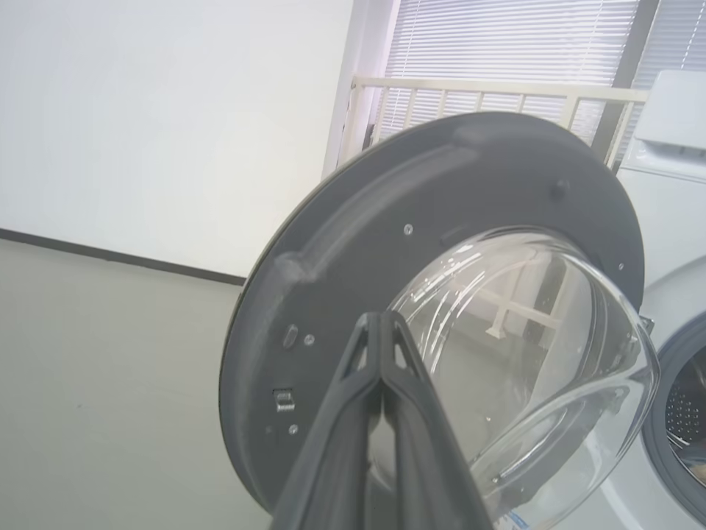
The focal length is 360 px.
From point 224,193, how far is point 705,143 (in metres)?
1.398

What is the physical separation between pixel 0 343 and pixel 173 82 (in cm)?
95.8

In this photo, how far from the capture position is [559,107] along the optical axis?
1.014m

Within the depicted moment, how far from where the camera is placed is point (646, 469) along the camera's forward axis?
42.3 cm

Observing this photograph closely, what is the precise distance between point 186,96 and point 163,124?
0.135 m

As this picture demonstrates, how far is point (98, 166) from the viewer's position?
1.416m

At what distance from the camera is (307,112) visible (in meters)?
1.328

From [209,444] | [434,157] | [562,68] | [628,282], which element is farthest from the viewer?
[562,68]

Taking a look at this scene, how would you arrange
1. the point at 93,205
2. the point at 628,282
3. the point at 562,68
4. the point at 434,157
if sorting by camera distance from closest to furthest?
the point at 434,157, the point at 628,282, the point at 562,68, the point at 93,205

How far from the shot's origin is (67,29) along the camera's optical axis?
4.212 feet

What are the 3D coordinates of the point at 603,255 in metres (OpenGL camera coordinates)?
(0.219, 0.008, -0.291)

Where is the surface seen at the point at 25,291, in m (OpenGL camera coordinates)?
(-1.035, -0.085, -1.203)

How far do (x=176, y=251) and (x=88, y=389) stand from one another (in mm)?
727

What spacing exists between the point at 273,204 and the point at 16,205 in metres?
1.008

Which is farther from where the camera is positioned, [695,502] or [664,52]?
[664,52]

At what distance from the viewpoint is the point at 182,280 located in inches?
59.38

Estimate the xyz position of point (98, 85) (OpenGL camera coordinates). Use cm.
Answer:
(-91.5, 64.7, -133.4)

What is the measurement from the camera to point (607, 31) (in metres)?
0.961

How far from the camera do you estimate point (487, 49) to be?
1.198 m

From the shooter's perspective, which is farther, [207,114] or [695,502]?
[207,114]

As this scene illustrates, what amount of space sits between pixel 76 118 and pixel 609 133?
182.2cm

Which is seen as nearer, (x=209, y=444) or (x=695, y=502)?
(x=695, y=502)

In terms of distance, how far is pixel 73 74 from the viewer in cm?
132.8
